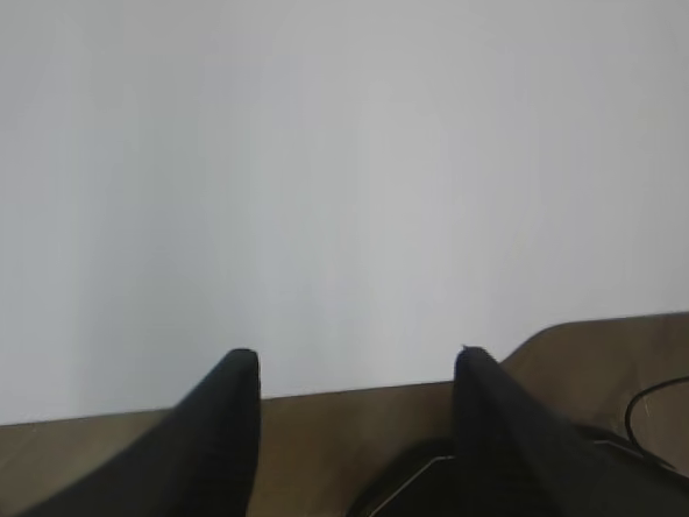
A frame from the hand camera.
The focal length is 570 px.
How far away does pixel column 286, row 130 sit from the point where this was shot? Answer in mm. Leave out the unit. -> 342
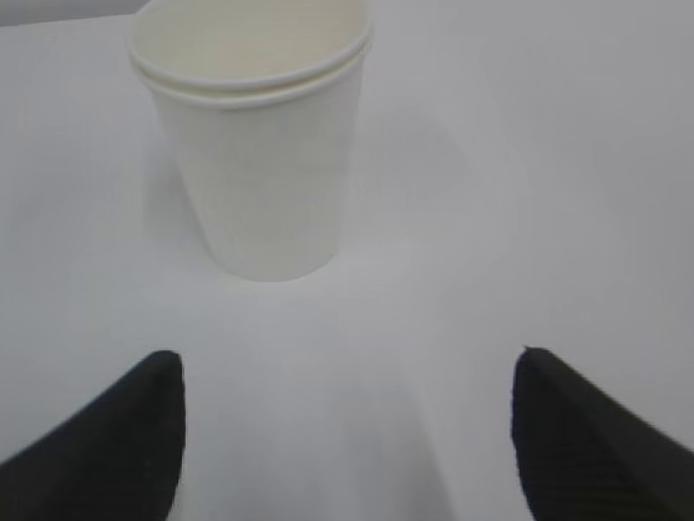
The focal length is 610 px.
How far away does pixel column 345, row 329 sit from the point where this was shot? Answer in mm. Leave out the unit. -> 211
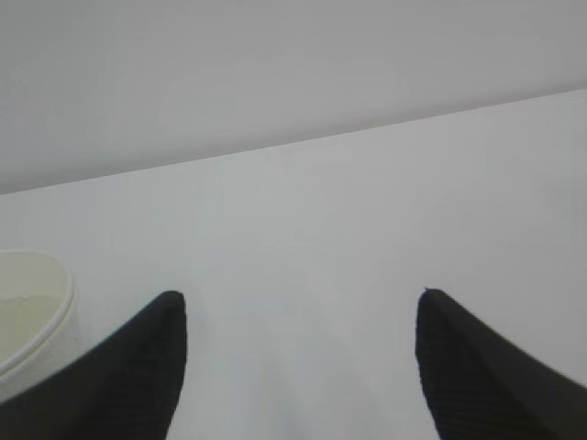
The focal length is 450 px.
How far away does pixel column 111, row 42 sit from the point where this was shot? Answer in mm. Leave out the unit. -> 381
